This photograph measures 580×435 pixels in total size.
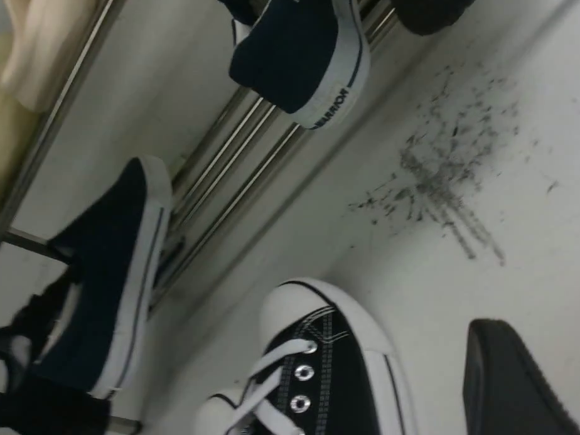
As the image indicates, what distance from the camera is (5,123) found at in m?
0.432

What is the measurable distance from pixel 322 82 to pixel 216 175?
0.302 metres

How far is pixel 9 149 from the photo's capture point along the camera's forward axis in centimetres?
44.3

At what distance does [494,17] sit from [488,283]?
0.686ft

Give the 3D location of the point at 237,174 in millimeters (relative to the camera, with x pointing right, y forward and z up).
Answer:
(-59, 651, 48)

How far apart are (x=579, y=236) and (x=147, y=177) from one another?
0.449m

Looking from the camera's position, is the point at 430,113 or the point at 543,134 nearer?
the point at 543,134

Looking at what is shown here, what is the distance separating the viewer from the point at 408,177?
415mm

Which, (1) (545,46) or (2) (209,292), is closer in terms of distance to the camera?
(1) (545,46)

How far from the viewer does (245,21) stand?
382 mm

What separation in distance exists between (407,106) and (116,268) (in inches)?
12.18

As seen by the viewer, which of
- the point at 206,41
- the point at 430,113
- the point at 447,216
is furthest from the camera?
the point at 206,41

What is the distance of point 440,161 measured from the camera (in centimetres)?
39.0

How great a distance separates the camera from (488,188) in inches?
13.35

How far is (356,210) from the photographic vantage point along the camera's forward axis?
456 millimetres

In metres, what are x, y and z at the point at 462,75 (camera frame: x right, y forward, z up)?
(0.125, 0.410, 0.103)

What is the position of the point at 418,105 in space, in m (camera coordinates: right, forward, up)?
(0.101, 0.442, 0.087)

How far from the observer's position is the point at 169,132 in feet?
2.852

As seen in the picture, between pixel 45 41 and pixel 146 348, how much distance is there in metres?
0.481

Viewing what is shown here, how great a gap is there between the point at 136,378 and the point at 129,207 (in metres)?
0.281

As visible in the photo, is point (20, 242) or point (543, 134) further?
point (20, 242)

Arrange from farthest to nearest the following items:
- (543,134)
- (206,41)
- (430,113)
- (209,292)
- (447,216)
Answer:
(206,41), (209,292), (430,113), (447,216), (543,134)

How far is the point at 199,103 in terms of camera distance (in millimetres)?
839
